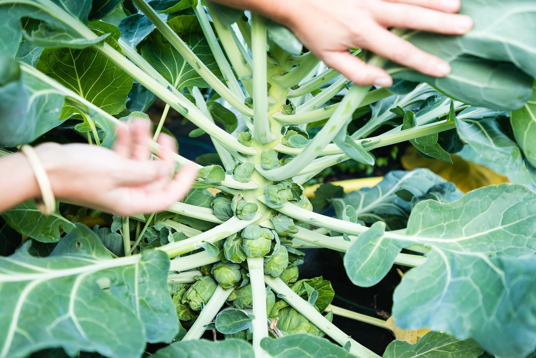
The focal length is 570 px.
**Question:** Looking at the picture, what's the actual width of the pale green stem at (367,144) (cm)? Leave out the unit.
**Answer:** 1.0

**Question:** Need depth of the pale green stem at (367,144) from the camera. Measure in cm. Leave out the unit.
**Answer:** 59.1

